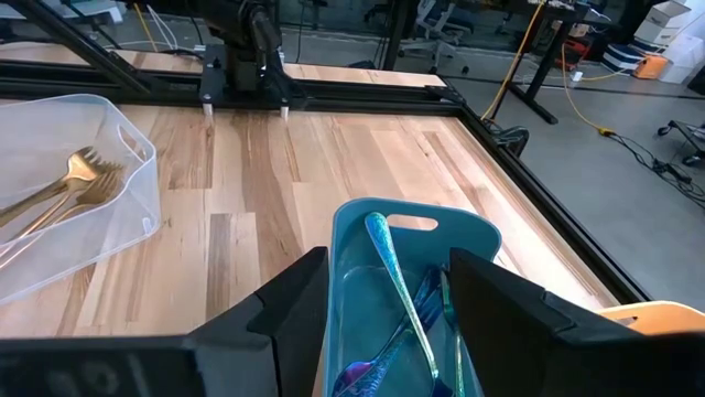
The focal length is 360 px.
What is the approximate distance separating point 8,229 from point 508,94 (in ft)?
11.354

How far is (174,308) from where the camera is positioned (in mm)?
281

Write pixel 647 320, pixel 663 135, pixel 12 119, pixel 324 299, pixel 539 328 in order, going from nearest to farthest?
pixel 539 328 < pixel 324 299 < pixel 647 320 < pixel 12 119 < pixel 663 135

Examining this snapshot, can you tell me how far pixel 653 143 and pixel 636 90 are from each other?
1.462 metres

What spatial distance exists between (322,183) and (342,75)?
12.46 inches

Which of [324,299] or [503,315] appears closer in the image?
[503,315]

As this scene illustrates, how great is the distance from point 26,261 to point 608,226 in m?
2.365

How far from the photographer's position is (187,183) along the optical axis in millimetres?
388

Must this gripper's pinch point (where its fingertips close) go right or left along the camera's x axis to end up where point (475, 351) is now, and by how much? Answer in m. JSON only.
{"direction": "right", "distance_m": 0.018}

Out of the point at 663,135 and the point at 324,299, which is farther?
the point at 663,135

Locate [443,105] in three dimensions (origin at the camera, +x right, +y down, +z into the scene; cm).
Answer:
(14.8, -16.3, 63.0)

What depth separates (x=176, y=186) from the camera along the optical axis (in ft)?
1.248

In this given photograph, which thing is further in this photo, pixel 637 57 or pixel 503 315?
pixel 637 57

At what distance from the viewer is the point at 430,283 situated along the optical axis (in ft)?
1.091

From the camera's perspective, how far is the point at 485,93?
306.2 cm

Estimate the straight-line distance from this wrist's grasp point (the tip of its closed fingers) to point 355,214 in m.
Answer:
0.190

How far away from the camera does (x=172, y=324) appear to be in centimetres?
27.1

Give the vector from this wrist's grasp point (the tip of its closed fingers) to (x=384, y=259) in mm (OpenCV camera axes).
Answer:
(10, 32, 182)

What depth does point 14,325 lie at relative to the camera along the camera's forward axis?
249 mm

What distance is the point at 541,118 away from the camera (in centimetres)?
291.6

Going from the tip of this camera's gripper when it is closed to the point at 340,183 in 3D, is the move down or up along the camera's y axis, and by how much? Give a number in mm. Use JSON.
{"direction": "up", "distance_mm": 36}

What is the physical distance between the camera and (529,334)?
0.064 metres

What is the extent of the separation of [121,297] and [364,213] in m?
0.204

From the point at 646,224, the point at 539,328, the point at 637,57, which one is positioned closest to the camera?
the point at 539,328

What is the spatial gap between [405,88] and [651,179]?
106.17 inches

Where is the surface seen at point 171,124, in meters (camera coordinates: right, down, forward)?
(-0.245, -0.096, 0.463)

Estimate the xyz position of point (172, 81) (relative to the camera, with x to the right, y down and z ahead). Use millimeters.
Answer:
(-274, -171, 520)
